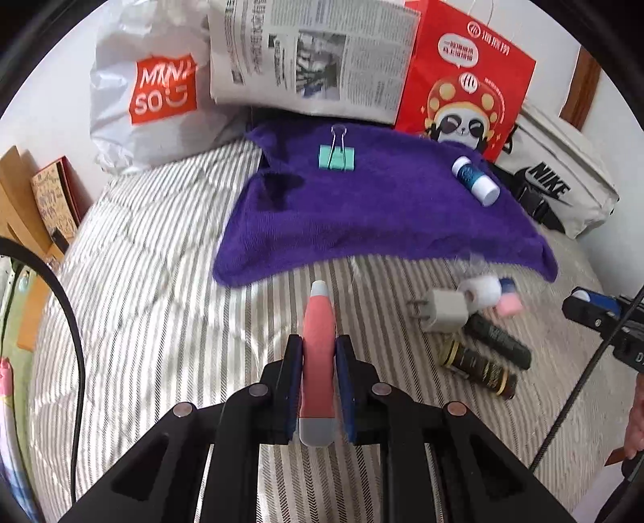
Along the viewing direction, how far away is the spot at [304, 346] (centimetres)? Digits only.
11.6

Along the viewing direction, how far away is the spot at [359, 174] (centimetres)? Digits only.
26.9

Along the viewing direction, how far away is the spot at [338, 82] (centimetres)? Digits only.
24.5

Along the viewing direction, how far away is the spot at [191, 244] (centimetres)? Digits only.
19.6

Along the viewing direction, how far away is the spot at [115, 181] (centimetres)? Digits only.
24.7

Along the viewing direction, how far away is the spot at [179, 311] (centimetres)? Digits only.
16.1

